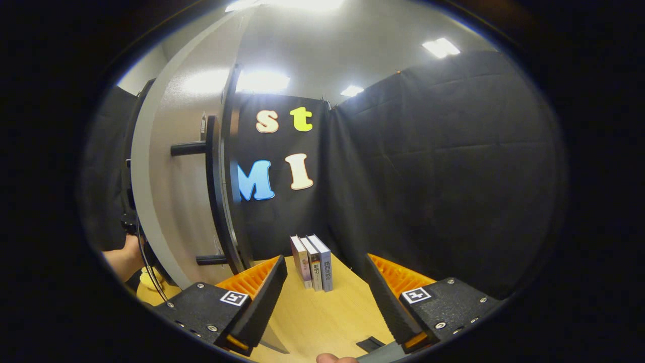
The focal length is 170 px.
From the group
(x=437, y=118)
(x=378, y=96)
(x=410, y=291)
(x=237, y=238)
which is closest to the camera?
(x=410, y=291)

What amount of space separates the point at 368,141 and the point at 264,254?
3.668 ft

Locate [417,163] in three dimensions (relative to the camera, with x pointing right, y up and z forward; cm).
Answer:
(49.8, 13.1, 74.0)

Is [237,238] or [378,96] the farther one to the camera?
[378,96]

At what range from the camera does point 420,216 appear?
737mm

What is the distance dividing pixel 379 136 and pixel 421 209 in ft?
1.887

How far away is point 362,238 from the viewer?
102.9 centimetres

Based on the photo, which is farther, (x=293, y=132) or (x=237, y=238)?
(x=293, y=132)

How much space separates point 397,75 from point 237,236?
1.269m

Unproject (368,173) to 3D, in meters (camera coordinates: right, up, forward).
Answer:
(0.304, 0.090, 1.061)

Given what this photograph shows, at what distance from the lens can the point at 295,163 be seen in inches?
46.36

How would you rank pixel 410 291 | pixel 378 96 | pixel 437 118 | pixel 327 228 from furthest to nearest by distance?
1. pixel 327 228
2. pixel 378 96
3. pixel 437 118
4. pixel 410 291

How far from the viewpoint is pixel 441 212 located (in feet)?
2.055

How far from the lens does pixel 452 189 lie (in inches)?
22.73

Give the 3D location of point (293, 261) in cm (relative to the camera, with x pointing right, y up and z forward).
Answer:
(-15.8, -45.7, 75.4)

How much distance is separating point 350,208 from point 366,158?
41.6 centimetres

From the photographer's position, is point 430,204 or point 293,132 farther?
point 293,132

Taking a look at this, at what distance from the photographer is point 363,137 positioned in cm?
108.1

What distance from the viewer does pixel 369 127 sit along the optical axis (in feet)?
3.356

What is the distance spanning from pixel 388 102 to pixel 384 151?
1.254 ft

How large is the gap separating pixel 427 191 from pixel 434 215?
0.472ft

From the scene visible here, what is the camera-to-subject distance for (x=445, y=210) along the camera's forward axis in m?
0.608

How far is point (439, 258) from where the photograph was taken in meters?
0.606
